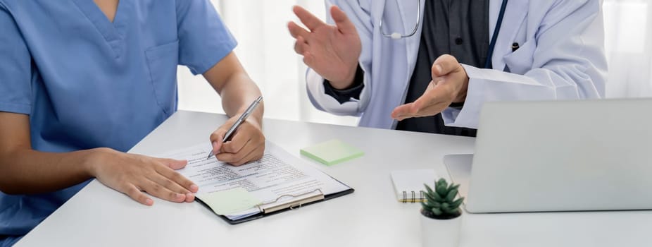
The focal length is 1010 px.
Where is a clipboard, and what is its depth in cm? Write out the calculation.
Position in the image: (261, 182)
Edge pixels: (161, 155), (353, 190)
Span in the image = √((353 - 161)² + (190 - 155)²) = 195 px
Physical span ≈ 28.9 cm
Distance = focal length · physical span / span in the image = 1010 · 28.9 / 195 = 149.7 cm
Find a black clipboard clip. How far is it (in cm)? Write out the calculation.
Position in the image: (291, 202)
Edge pixels: (258, 209), (323, 193)
Span in the image = √((323 - 258)² + (209 - 193)²) = 67 px
Physical span ≈ 9.4 cm
Distance = focal length · physical span / span in the image = 1010 · 9.4 / 67 = 141.7 cm
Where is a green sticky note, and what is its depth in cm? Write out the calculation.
Position in the image: (331, 152)
Edge pixels: (301, 152), (364, 152)
Span in the image = 364 - 301 = 63 px
Physical span ≈ 10.1 cm
Distance = focal length · physical span / span in the image = 1010 · 10.1 / 63 = 161.9 cm
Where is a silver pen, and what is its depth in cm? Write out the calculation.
Position in the image: (239, 122)
Edge pixels: (206, 159), (262, 96)
Span in the image = √((262 - 206)² + (159 - 96)²) = 84 px
Physical span ≈ 13.7 cm
Distance = focal length · physical span / span in the image = 1010 · 13.7 / 84 = 164.7 cm
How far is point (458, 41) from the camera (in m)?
1.88
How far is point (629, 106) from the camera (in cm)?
130.8
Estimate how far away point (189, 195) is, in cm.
144.9
